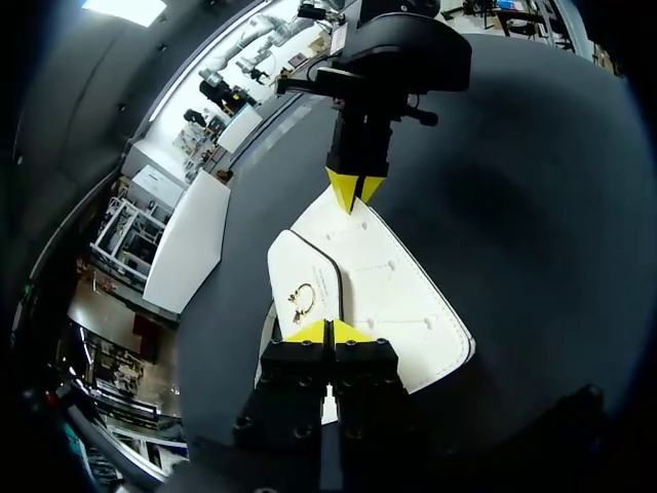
1. Report the depth value at pixel (162,163). Measure in inches.
about 156.4 inches
2. checking depth order, pixel (458,220) or pixel (171,339) nearer the camera?
pixel (458,220)
3. Can you measure pixel (162,163) to pixel (419,158)? Measure in inches.
about 234.4 inches
